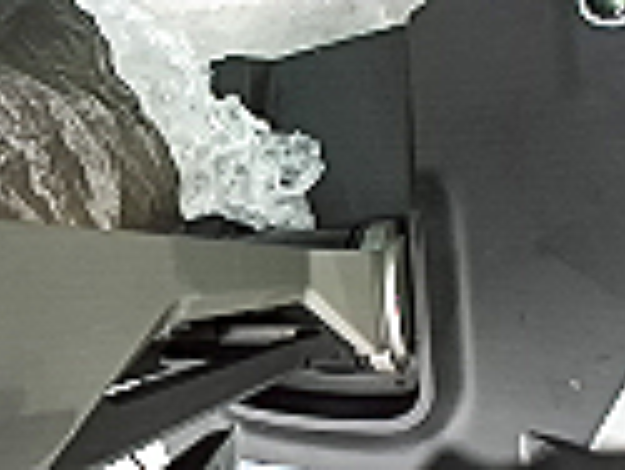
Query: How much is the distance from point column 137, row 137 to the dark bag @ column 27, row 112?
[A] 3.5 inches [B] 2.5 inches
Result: B
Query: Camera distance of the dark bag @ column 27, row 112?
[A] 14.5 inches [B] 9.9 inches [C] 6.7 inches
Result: B
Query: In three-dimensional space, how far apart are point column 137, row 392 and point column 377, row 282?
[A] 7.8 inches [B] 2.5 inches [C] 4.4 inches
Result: A
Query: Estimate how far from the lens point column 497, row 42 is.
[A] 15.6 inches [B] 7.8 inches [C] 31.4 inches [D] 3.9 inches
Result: A
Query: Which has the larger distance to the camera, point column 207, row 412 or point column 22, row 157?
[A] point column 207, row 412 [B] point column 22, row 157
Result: B
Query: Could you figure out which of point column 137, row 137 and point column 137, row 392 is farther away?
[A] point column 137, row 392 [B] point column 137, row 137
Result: B
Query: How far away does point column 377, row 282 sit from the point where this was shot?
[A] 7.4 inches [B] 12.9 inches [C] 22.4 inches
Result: B
